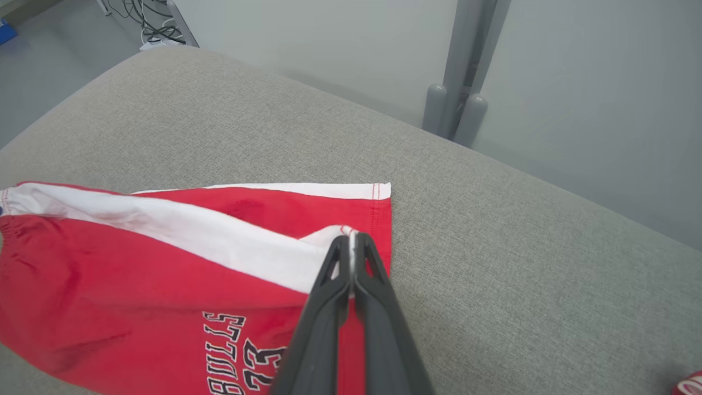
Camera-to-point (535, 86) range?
43.7cm.
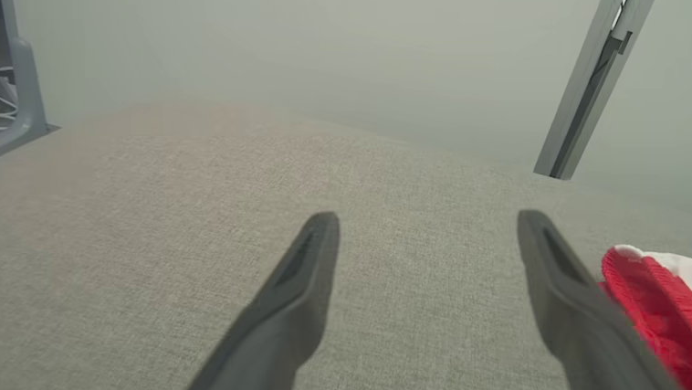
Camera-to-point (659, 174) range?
67.7cm.
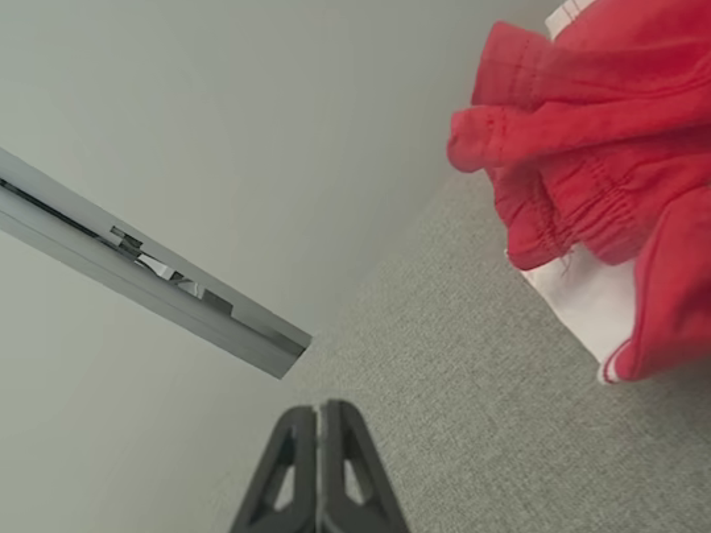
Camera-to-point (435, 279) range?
38.7cm.
